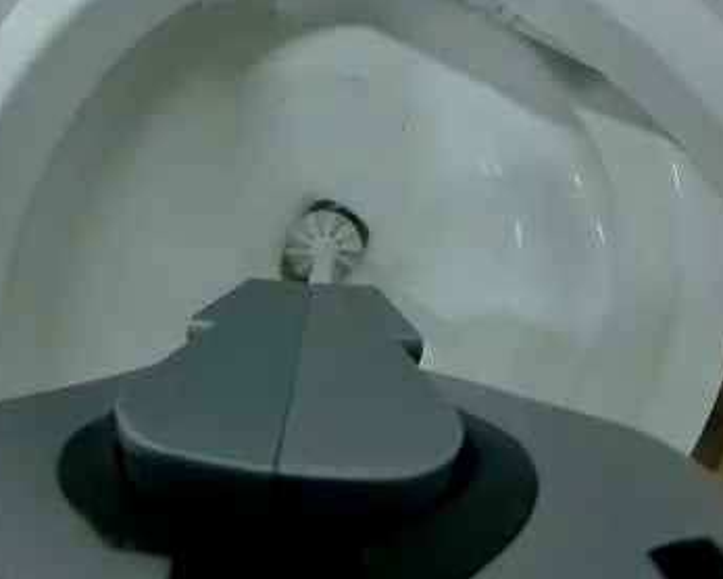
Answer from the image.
Input: Which is nearest the camera out of the surface at (32, 244) and the surface at (121, 203)? Return JSON.
Output: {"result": "surface at (32, 244)"}
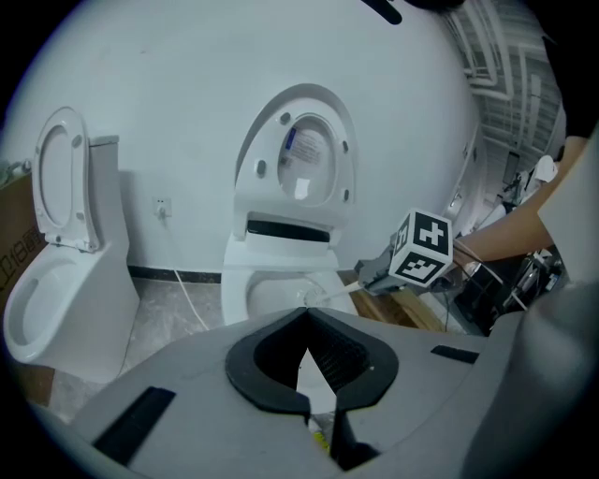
Input: Which is nearest the camera out of the surface at (307, 214) and the surface at (227, 199)? Return JSON.
Output: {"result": "surface at (307, 214)"}
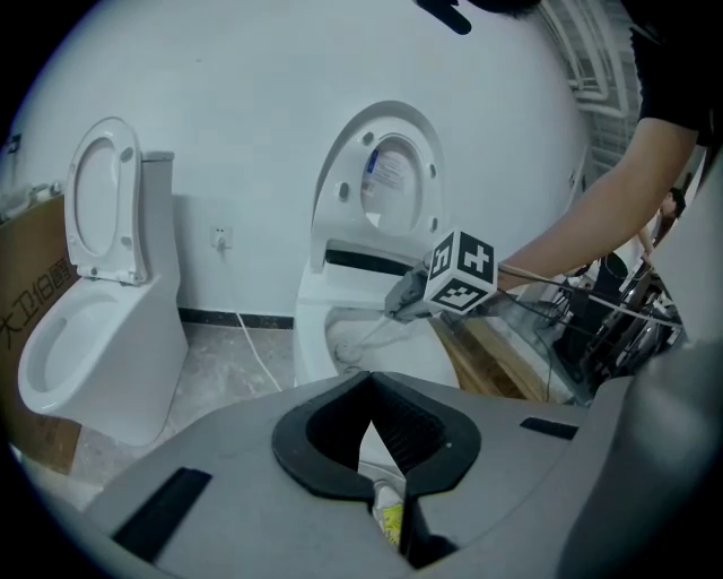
Input: Which is nearest the camera out of the surface at (332, 372) and the surface at (227, 308)? Return JSON.
Output: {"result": "surface at (332, 372)"}
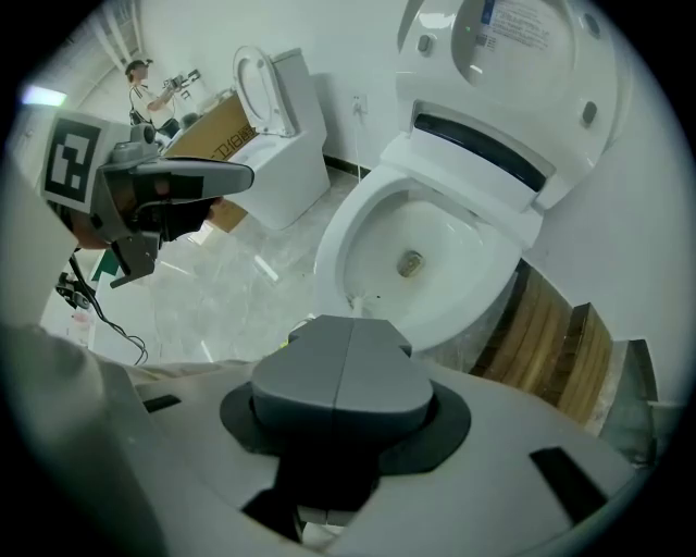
Input: Which is nearest the camera out of the surface at (278, 309) and the surface at (456, 355)? Return JSON.
Output: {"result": "surface at (456, 355)"}
